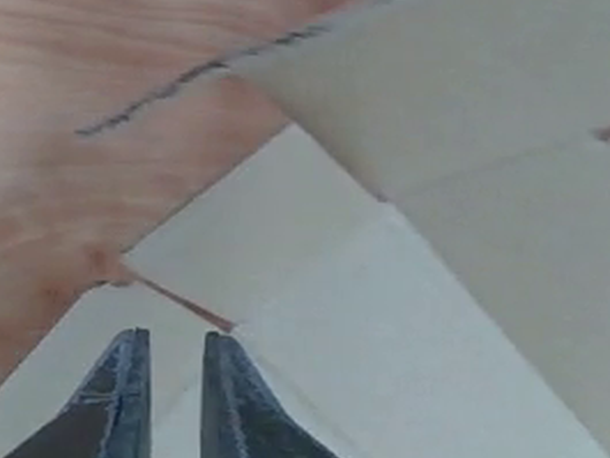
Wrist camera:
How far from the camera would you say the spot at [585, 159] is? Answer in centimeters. approx. 24.1 cm
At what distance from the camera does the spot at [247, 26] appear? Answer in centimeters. approx. 33.6 cm
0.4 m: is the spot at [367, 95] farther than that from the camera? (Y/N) N
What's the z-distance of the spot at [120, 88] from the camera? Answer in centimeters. approx. 31.8 cm
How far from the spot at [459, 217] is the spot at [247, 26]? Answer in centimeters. approx. 10.4 cm
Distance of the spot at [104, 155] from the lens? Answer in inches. approx. 12.5 in
